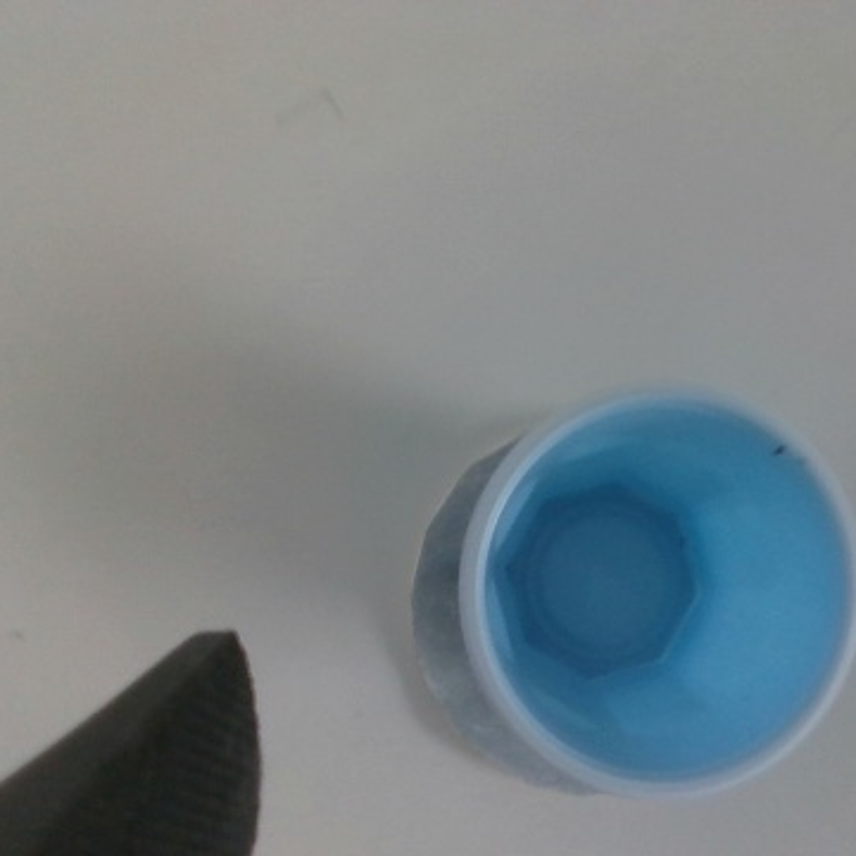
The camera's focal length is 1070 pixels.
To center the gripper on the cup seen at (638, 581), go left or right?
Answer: right
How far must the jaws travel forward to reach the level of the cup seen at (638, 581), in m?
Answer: 0.12
